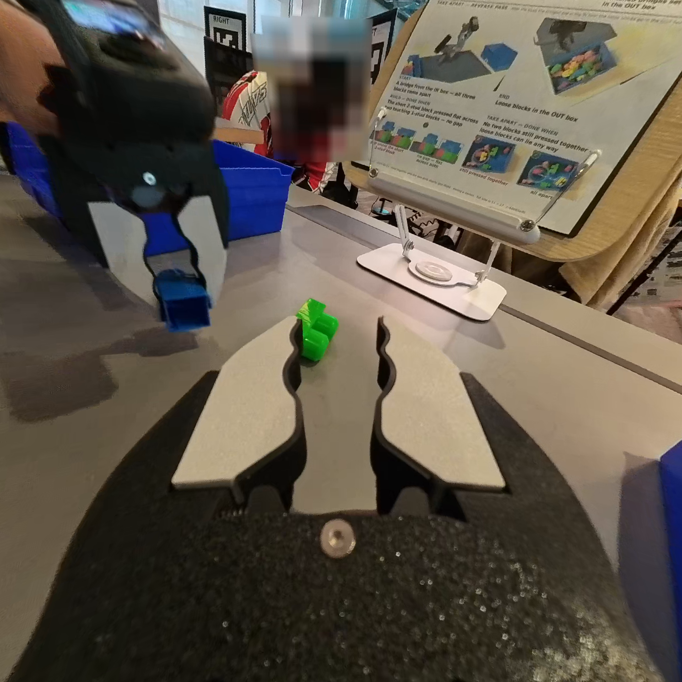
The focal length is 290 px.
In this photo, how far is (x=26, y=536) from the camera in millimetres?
139

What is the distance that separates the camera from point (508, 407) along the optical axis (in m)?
0.272

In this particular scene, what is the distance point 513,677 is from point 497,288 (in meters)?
0.528

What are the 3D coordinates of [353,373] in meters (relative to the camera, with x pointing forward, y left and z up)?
(0.269, -0.012, -0.031)

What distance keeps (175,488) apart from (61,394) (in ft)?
0.692

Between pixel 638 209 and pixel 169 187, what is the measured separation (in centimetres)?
40.2

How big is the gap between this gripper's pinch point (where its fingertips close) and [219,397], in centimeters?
7.5

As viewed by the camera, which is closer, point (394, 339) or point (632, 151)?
point (394, 339)

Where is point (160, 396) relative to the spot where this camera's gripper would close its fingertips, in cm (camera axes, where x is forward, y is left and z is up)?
(6.9, 13.4, -5.1)

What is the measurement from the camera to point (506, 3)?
31.9 centimetres

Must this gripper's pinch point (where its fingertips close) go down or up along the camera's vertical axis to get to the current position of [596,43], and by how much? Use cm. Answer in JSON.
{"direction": "up", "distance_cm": 28.5}

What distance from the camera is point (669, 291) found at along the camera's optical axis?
163.4 cm

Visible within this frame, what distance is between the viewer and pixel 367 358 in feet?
0.948

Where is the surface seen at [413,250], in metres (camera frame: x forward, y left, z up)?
(0.552, -0.140, 0.174)

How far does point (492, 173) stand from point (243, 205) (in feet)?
1.083

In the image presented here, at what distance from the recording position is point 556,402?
0.950 ft

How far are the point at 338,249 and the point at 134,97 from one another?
1.357ft

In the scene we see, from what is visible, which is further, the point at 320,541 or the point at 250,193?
the point at 250,193

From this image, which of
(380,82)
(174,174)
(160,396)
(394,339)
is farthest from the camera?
(380,82)

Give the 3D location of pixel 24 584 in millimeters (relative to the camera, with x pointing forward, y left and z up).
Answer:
(127, 140, -108)

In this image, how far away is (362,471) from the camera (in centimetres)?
19.6

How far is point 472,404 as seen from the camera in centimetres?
8.1

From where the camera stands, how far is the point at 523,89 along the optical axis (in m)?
0.309

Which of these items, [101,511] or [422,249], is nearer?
[101,511]

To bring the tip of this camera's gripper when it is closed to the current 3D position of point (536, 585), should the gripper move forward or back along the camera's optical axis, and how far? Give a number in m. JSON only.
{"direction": "back", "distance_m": 0.099}

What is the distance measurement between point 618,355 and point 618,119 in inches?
11.11

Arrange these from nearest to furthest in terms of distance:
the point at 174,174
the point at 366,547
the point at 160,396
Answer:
the point at 366,547
the point at 174,174
the point at 160,396
